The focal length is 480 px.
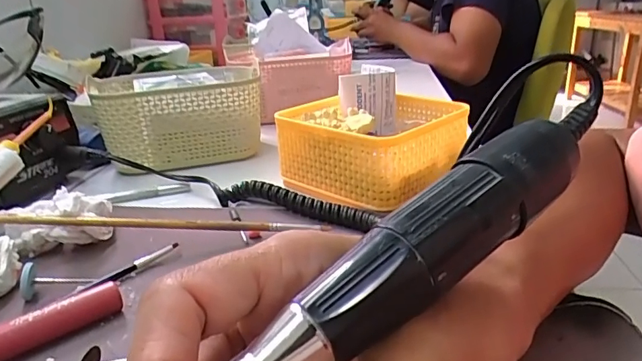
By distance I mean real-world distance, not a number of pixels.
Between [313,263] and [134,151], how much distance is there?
37.7 centimetres

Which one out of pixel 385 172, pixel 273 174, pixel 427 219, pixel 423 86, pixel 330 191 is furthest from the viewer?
pixel 423 86

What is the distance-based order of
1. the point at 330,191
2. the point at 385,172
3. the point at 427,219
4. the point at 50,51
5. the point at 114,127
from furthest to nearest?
1. the point at 50,51
2. the point at 114,127
3. the point at 330,191
4. the point at 385,172
5. the point at 427,219

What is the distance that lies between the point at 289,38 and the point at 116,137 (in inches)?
11.62

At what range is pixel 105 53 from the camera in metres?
0.69

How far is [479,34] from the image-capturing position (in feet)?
3.43

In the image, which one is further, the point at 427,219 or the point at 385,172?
the point at 385,172

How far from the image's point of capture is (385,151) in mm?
345

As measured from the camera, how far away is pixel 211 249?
0.33 meters

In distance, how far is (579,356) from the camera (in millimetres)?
222

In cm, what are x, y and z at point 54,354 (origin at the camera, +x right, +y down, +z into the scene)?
(-13.1, 8.6, 23.6)

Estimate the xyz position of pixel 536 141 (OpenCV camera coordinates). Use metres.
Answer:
(0.072, -0.013, 0.160)

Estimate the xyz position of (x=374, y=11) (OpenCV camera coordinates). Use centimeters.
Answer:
(14.7, -46.5, 132.3)

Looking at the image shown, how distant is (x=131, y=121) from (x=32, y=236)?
160 mm

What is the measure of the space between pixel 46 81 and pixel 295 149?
0.42 m

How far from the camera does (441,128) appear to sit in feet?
1.25

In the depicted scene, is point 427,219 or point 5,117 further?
point 5,117

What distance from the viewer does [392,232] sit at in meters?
0.13

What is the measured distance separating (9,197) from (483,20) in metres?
0.96

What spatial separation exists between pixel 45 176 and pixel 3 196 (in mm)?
43

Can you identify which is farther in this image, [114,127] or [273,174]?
[273,174]

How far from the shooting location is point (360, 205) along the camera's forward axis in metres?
0.38

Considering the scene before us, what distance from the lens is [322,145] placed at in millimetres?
383
